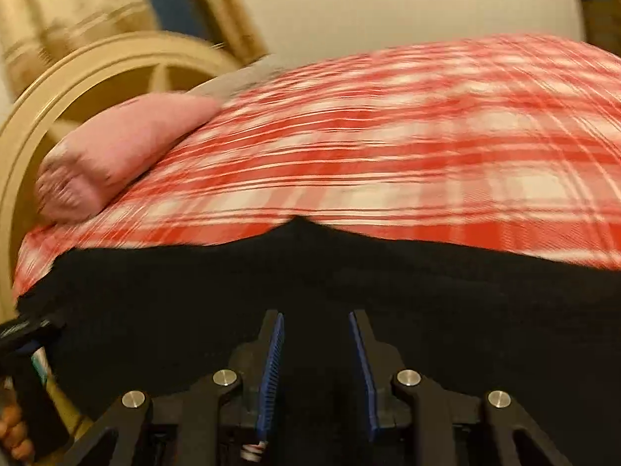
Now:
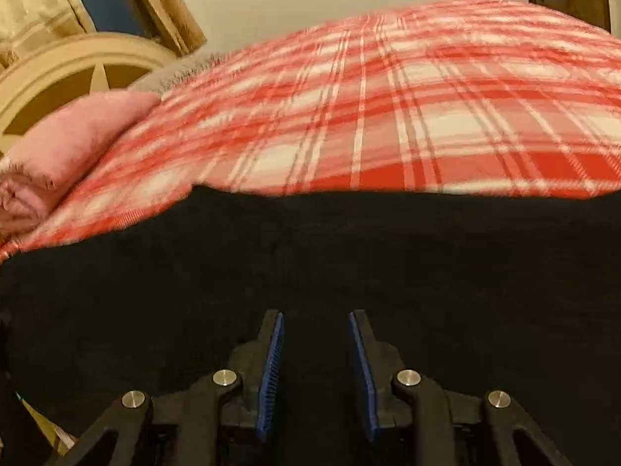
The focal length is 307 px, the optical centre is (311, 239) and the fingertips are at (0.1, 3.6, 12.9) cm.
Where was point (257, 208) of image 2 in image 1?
[352, 248]
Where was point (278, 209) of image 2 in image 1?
[373, 252]
